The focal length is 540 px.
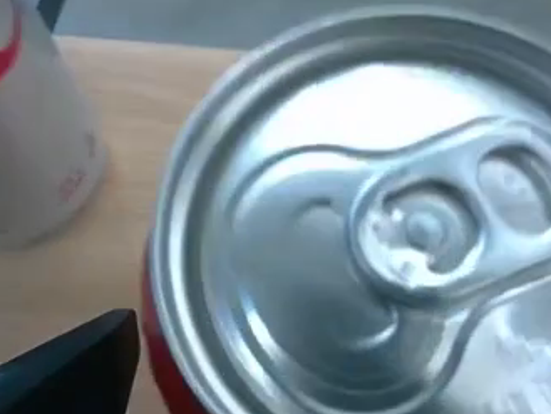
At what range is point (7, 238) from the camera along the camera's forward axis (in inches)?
6.91

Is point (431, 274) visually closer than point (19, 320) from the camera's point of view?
Yes

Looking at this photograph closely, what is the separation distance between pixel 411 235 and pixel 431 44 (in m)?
0.029

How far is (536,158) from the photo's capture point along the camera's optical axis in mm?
70

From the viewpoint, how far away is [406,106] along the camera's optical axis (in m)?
0.076

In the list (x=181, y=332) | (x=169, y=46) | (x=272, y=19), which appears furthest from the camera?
(x=272, y=19)

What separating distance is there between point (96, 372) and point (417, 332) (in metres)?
0.053

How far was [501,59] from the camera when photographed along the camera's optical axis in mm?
76

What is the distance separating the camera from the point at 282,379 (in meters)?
0.064

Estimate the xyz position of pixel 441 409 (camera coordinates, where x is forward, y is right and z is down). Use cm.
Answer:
(6.2, 2.0, 2.4)

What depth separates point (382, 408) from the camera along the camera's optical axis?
0.204ft

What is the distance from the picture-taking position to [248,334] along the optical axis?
0.066 metres

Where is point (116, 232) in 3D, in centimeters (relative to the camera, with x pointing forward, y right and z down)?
(18.7, -5.4, 0.9)

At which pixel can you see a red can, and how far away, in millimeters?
[426, 252], 67 millimeters

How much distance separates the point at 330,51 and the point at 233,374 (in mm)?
46

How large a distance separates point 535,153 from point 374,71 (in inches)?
0.97

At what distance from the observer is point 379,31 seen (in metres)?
0.078

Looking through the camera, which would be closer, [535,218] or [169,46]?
[535,218]
